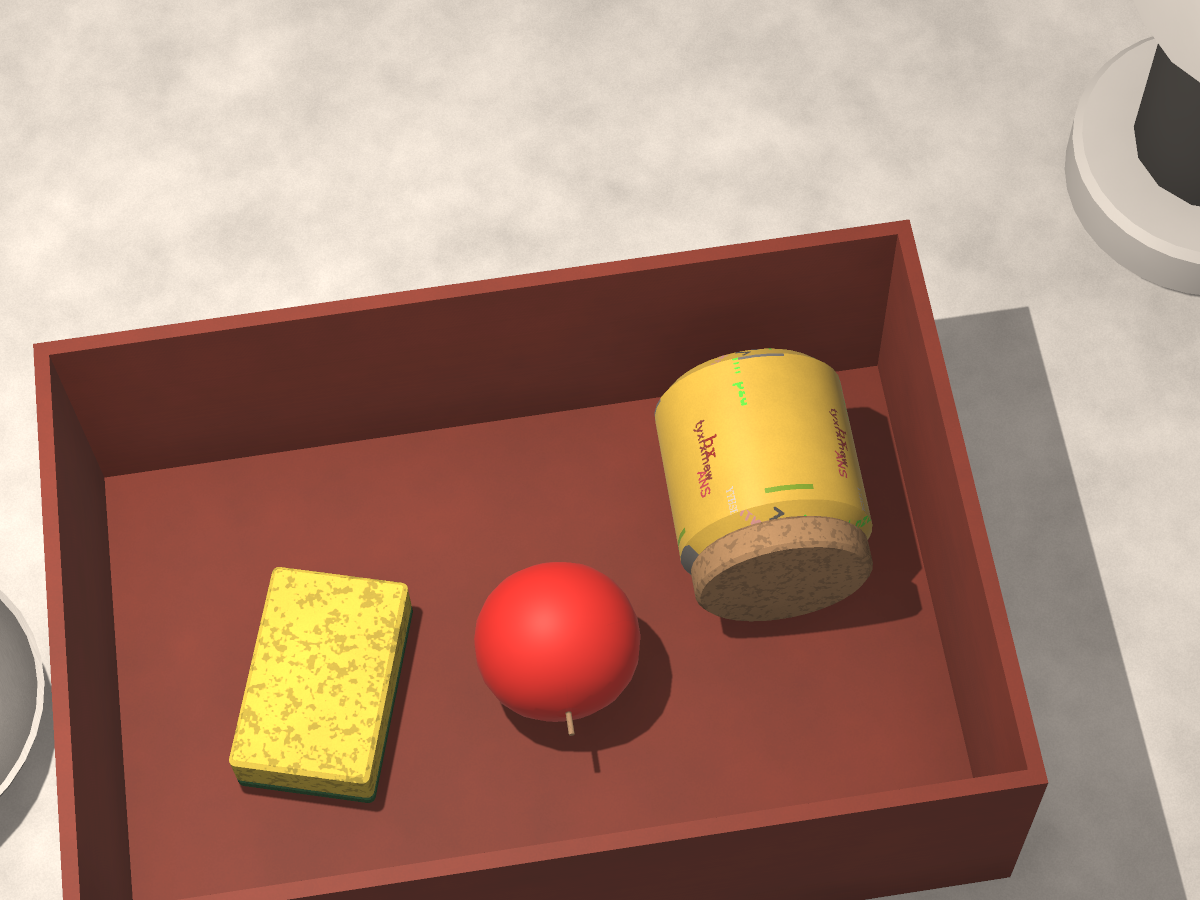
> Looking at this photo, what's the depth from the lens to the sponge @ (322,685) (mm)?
1081 millimeters
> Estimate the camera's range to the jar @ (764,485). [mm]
1057 millimeters
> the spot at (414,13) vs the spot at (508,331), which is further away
the spot at (414,13)
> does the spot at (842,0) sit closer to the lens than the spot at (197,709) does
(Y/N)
N
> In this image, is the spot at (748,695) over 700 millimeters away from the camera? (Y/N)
Y
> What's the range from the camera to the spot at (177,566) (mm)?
1140 millimeters
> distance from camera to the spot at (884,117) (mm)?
1247 millimeters
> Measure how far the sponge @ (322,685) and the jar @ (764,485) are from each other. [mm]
211 millimeters
